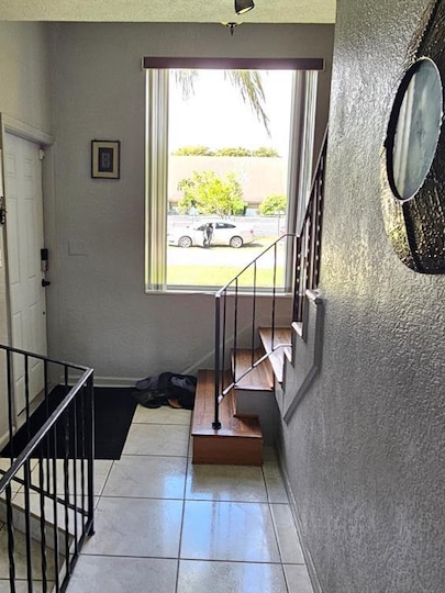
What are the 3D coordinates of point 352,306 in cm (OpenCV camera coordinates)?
(42, 3, 153)

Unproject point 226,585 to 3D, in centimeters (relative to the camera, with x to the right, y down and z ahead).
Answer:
(1, 122, 196)

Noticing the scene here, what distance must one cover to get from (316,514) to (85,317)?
8.69 ft

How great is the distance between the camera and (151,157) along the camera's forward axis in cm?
380

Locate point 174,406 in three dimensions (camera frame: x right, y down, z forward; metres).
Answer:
(-0.40, 0.88, 3.67)

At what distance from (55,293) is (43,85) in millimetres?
1677

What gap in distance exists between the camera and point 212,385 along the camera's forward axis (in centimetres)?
370

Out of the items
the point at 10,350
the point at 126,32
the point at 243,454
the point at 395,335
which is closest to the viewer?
the point at 395,335

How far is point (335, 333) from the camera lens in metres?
1.71

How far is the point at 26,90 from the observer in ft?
10.1

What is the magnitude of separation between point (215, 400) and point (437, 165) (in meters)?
2.31

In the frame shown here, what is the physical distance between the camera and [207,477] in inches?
109

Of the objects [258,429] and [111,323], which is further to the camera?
[111,323]

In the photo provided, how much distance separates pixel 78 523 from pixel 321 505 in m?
1.17

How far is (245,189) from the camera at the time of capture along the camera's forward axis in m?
3.89

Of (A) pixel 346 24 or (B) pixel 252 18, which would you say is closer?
(A) pixel 346 24

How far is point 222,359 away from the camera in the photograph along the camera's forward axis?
3888 millimetres

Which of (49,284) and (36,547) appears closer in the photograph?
(36,547)

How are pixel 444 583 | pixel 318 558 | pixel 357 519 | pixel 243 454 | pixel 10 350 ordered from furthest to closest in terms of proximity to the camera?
pixel 243 454 > pixel 10 350 > pixel 318 558 > pixel 357 519 > pixel 444 583

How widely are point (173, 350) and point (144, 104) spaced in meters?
2.08

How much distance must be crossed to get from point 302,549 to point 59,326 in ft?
8.76

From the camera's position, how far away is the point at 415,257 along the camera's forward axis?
3.34ft

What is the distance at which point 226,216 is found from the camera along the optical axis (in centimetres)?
394
